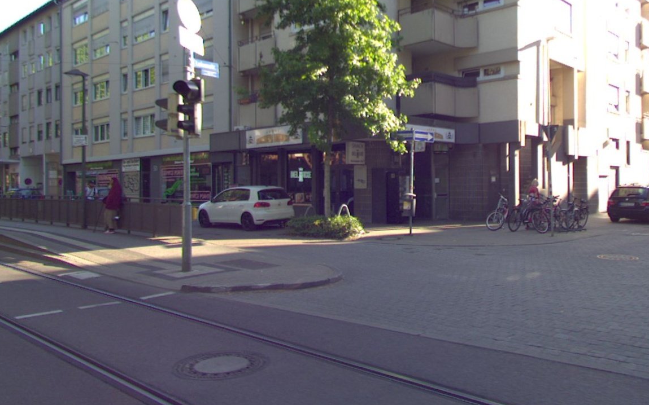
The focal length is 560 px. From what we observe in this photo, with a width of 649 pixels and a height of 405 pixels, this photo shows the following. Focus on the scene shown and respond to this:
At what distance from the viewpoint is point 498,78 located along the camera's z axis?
2090cm

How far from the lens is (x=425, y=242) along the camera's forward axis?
14.4m

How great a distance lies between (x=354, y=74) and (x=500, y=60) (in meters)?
7.24

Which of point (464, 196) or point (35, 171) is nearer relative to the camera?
point (464, 196)

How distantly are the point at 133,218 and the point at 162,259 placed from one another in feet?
13.6

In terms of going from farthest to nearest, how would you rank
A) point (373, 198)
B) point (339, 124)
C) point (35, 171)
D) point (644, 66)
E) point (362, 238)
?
point (35, 171)
point (644, 66)
point (373, 198)
point (339, 124)
point (362, 238)

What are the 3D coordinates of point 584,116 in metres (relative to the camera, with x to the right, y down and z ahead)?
(12.16, -3.90, 25.19)

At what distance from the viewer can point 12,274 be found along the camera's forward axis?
10.5 m

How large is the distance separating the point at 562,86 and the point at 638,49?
34.7ft

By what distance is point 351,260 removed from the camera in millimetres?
11190

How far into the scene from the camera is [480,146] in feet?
70.1

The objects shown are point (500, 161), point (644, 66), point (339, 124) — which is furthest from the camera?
point (644, 66)

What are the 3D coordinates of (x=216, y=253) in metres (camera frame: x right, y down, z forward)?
(-2.25, 1.04, 12.29)

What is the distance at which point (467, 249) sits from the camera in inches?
504

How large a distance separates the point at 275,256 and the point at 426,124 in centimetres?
1011

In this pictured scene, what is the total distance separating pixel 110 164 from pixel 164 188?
6.64 metres

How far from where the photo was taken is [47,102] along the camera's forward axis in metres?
46.9

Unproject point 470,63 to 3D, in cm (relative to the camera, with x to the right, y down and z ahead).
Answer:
(576, -532, 2156)

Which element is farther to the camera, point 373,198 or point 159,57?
point 159,57

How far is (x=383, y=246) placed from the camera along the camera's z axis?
45.3 feet

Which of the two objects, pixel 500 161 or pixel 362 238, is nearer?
pixel 362 238

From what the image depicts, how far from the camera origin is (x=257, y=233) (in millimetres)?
18637

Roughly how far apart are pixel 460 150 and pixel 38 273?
15.9 metres
